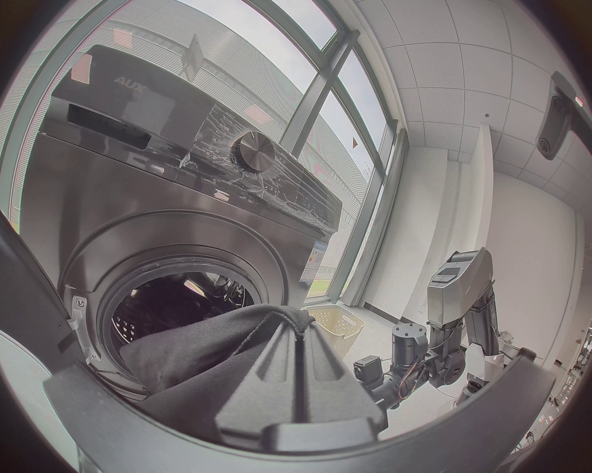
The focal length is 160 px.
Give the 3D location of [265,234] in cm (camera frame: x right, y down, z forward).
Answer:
(-5.1, -0.2, 27.0)

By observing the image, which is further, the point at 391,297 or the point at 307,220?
the point at 391,297

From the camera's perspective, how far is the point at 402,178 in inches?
85.34

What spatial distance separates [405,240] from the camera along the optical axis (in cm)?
203.3

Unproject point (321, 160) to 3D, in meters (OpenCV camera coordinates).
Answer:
(0.213, -0.604, 1.207)

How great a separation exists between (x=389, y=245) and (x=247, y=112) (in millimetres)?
2309

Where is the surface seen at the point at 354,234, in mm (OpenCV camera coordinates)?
(775, -16, 2039)

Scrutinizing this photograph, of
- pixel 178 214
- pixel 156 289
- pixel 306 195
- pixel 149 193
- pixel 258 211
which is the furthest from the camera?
pixel 156 289

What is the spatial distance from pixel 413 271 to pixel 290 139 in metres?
2.283

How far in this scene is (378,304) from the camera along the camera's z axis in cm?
210.9

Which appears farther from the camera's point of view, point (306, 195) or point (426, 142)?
point (426, 142)

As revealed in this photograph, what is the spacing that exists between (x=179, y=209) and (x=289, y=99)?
114.9 centimetres

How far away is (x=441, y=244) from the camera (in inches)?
72.48

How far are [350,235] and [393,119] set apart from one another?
77.59 inches

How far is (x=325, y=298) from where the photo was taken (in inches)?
77.53

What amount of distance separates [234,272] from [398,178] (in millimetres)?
2610

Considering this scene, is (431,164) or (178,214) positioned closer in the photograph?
(178,214)

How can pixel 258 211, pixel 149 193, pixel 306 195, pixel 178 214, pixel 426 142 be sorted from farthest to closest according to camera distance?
pixel 426 142 > pixel 306 195 > pixel 258 211 > pixel 178 214 > pixel 149 193

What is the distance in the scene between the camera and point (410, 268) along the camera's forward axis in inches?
77.04

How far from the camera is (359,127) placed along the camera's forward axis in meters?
1.441

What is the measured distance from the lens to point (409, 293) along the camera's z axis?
1925 mm

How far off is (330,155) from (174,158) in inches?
53.40

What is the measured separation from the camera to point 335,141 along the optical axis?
1.267m
